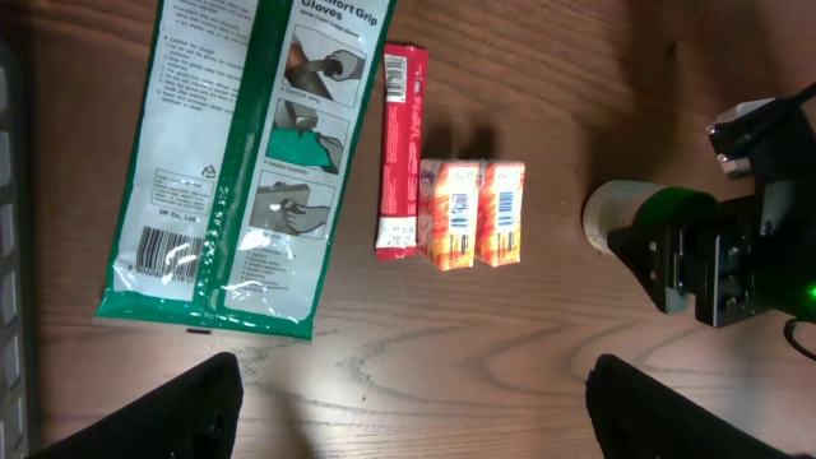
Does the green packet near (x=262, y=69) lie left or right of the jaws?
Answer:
Left.
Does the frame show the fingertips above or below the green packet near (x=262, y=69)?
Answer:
Below.
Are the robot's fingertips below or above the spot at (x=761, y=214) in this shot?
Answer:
Below.
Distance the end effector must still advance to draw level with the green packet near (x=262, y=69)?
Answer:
Approx. 208 millimeters.
